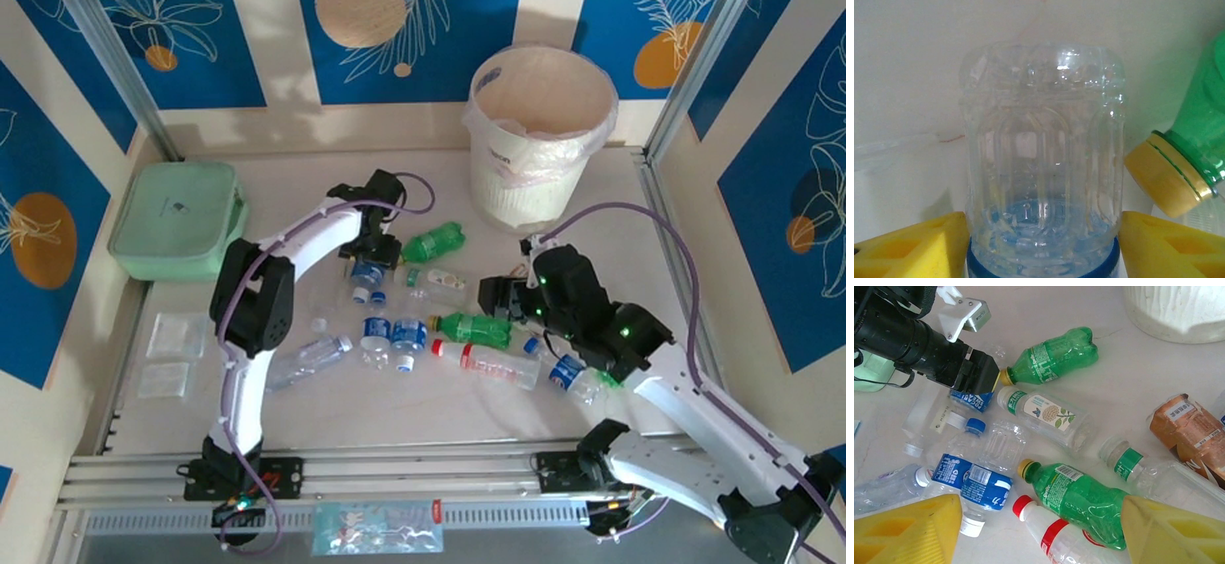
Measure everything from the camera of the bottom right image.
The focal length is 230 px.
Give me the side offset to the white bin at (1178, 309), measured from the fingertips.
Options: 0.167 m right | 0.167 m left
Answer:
0.167 m right
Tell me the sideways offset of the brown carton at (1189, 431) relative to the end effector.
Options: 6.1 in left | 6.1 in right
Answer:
6.1 in right
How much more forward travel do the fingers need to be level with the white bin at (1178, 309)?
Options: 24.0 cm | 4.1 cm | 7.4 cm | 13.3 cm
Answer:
24.0 cm
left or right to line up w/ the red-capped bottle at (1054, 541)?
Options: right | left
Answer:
right
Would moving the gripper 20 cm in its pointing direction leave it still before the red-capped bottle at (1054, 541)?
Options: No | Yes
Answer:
No
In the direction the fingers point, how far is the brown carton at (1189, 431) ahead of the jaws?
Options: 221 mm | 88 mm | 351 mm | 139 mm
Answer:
139 mm
